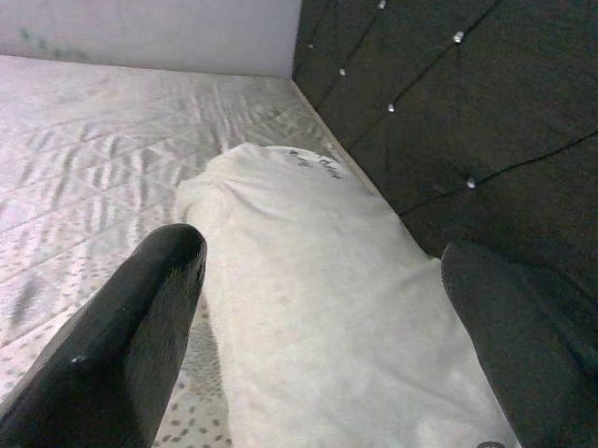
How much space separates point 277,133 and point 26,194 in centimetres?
59.6

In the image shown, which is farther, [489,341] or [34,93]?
[34,93]

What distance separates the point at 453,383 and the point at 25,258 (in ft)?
1.990

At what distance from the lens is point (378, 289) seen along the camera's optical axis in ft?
1.383

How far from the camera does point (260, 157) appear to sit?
2.170 ft

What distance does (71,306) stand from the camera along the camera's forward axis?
52.2 cm

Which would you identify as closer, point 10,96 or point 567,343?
point 567,343

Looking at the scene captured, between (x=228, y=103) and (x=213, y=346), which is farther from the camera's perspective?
(x=228, y=103)

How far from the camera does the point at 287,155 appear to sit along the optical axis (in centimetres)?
67.6

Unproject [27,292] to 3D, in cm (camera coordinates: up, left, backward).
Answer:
(-9.3, 38.6, -52.6)

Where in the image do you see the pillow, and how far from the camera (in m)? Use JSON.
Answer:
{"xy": [318, 307], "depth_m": 0.381}

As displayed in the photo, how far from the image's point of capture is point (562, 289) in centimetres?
7.0

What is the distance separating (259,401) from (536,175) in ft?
1.497

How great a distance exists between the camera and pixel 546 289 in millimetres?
71

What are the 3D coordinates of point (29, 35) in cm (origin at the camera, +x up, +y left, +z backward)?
(57.5, 84.2, -115.6)

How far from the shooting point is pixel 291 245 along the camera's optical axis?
45.5cm

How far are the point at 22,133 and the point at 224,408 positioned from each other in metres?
0.776

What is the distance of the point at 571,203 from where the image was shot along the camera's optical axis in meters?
0.479
